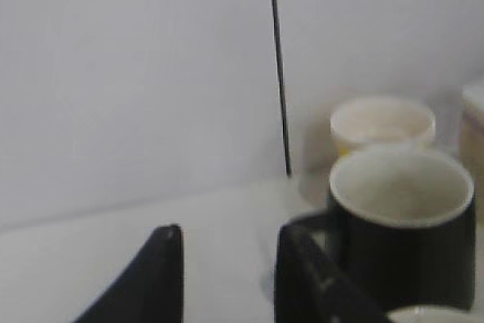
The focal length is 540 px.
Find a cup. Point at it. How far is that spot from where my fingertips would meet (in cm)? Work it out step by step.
Where the fingertips would meet: at (226, 280), depth ≈ 12.0 cm
Cup: at (402, 204), depth ≈ 36.3 cm
Ahead = object depth - fingertip depth = 36.3 - 12.0 = 24.3 cm
Right of the fingertips ≈ 12.3 cm
Down from the fingertips ≈ 2.1 cm
Distance = √(ahead² + right² + down²) = √(24.3² + 12.3² + 2.1²) = 27.3 cm
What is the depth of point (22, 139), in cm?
44.3
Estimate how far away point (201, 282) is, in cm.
38.9
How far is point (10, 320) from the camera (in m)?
0.382
